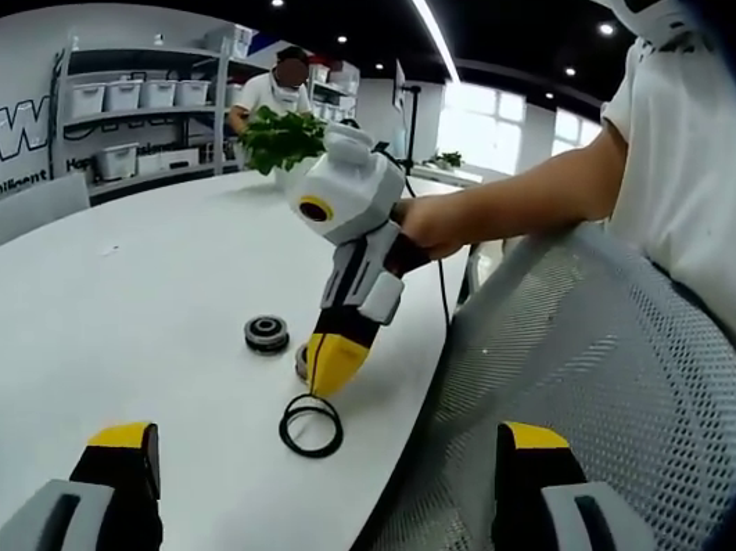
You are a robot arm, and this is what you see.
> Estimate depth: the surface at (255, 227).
That's 22.8 in.
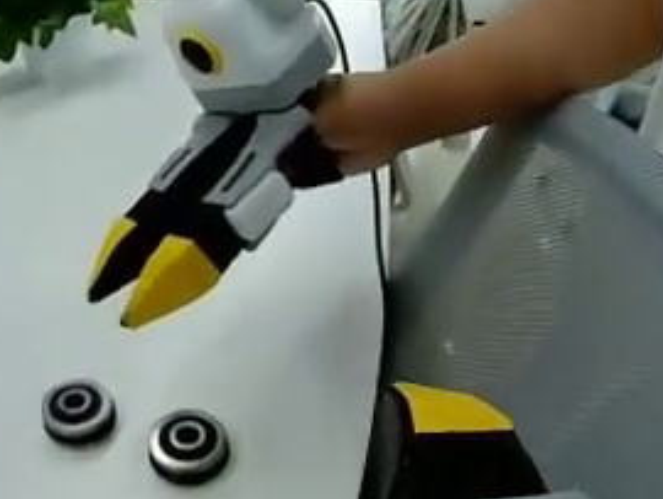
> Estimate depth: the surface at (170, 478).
That's 9.8 in.
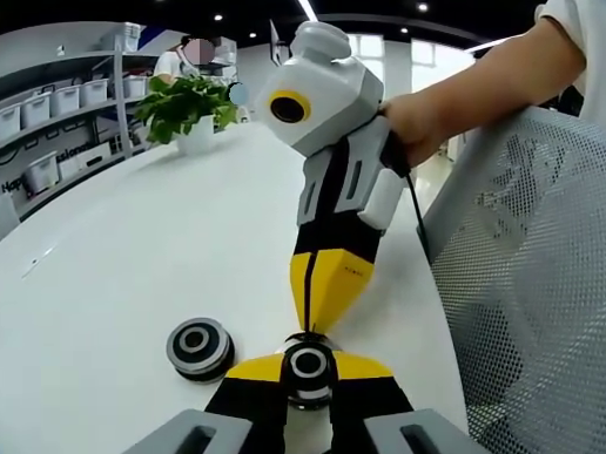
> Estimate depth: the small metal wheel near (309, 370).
That's 4.4 in.
